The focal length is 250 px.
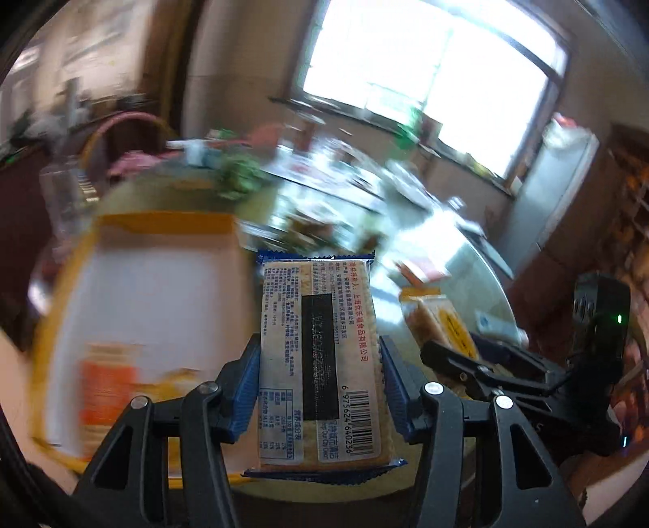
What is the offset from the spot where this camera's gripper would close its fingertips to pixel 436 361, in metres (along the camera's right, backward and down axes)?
(0.091, -0.044, 0.034)

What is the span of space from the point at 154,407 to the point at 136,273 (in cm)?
26.3

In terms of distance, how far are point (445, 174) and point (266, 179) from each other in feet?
4.60

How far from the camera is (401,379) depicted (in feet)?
0.27

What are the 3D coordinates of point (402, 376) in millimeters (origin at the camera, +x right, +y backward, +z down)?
(30, -83, 37)

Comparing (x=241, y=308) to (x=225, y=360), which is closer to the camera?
(x=225, y=360)

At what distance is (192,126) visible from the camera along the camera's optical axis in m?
1.49

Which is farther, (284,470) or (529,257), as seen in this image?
(529,257)

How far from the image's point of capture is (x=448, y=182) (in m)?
1.48

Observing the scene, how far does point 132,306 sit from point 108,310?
0.110 ft

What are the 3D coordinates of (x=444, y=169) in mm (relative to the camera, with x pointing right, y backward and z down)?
(835, -1442, -705)

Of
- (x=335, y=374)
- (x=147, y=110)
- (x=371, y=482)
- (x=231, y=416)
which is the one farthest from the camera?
(x=147, y=110)

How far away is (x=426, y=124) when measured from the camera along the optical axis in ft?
4.42

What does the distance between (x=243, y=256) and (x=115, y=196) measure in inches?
14.47

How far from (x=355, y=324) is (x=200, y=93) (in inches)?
81.40

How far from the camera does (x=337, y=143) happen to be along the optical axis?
0.81 m

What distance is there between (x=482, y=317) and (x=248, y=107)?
1.82 meters

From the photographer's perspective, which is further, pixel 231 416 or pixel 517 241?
pixel 517 241

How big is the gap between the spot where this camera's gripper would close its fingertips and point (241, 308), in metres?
0.17

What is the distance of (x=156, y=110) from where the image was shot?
1078 mm

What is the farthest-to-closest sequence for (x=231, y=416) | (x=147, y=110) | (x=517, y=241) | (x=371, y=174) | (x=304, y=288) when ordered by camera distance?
(x=517, y=241)
(x=147, y=110)
(x=371, y=174)
(x=304, y=288)
(x=231, y=416)

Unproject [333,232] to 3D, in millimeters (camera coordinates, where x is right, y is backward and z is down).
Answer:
(20, -419, -71)

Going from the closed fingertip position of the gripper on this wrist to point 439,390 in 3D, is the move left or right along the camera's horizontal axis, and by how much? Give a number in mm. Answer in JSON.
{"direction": "right", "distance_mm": 40}

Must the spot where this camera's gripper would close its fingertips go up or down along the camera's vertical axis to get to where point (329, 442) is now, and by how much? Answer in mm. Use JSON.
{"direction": "down", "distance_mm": 34}

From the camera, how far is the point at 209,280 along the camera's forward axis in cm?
28.6

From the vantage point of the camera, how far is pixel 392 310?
15.15 inches

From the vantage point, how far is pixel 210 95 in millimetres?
1374
